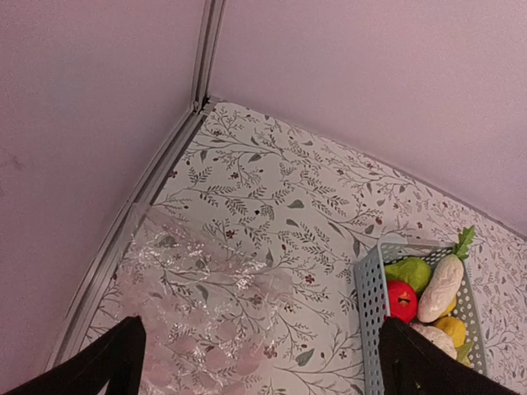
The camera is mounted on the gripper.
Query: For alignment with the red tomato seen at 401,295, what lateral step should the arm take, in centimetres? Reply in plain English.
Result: To be in line with the red tomato seen at 401,295, the fingertips should slide 20.0 cm to the right.
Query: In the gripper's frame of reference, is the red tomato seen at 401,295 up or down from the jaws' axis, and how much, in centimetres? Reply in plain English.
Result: In the tool frame, the vertical correction needed to align with the red tomato seen at 401,295 is 19.4 cm down.
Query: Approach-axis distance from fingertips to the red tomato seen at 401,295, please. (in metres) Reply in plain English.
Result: Counting only the direction the gripper points, the red tomato seen at 401,295 is ahead of the jaw tips by 0.191 m.
